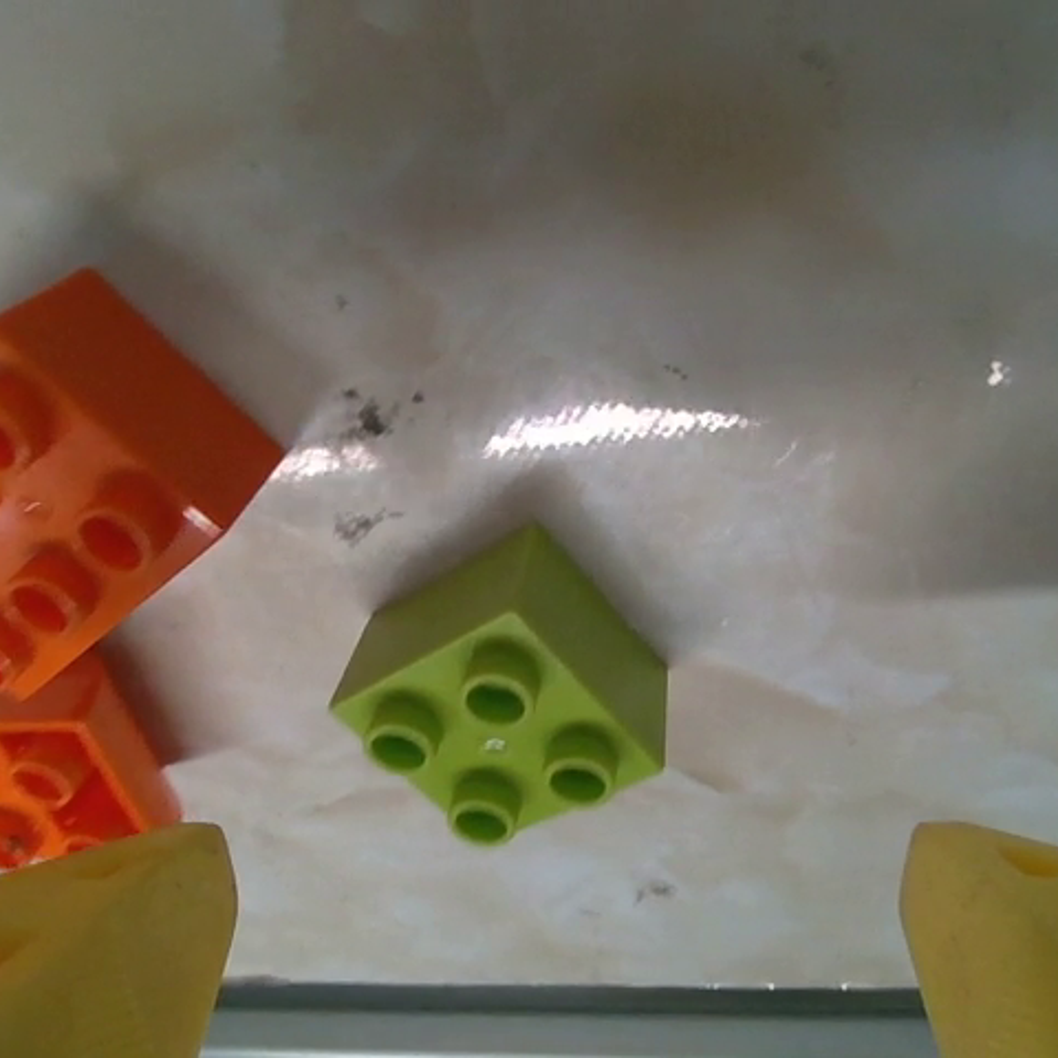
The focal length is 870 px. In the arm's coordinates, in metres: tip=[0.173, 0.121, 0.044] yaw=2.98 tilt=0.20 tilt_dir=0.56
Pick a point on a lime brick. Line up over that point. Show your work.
Lime brick: pixel (499, 682)
Going straight down, the gripper lands at: (587, 747)
Offset right in the image ≈ -0.010 m
Offset up in the image ≈ 0.012 m
Image right, in the arm's axes = (cos(yaw), sin(yaw)) = (cos(2.98), sin(2.98)) = (-0.987, 0.161)
Image up, in the arm's axes = (-sin(yaw), cos(yaw)) = (-0.161, -0.987)
Move = offset right · image right + offset up · image up = -0.010 · (-0.987, 0.161) + 0.012 · (-0.161, -0.987) = (0.008, -0.013) m
New position = tip + move = (0.173, 0.121) + (0.008, -0.013) = (0.181, 0.108) m
Distance to move = √(0.008² + (-0.013)²) = 0.015 m
Lined up before the move (within 0.02 m)? 0.015 < 0.02, so yes
